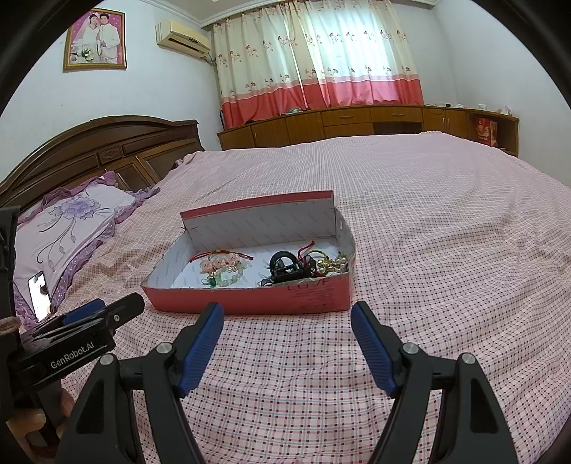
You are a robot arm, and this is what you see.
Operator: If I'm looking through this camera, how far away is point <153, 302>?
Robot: 260 mm
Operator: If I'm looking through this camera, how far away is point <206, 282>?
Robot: 313 mm
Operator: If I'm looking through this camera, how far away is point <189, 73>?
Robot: 1497 mm
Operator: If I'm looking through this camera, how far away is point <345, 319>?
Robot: 210 mm
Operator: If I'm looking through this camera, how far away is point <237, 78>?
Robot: 1919 mm
